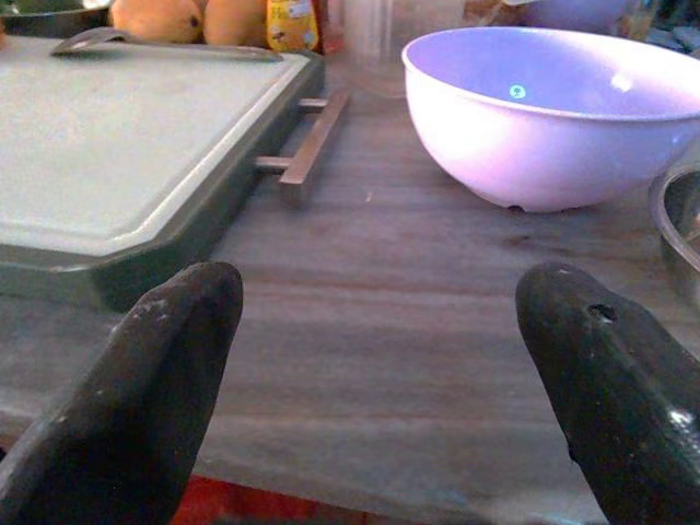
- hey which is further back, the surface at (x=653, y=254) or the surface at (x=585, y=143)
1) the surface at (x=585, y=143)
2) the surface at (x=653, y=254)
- 2) the surface at (x=653, y=254)
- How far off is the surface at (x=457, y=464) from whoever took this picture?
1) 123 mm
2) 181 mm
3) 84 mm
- 1) 123 mm
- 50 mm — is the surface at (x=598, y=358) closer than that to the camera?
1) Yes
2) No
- 2) No
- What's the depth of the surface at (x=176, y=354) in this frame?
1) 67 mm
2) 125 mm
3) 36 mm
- 1) 67 mm
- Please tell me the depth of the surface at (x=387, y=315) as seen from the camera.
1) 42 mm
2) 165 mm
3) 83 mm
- 2) 165 mm
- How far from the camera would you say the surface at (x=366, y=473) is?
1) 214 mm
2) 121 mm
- 2) 121 mm
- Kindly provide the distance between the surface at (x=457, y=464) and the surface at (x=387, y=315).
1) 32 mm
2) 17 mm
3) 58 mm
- 3) 58 mm
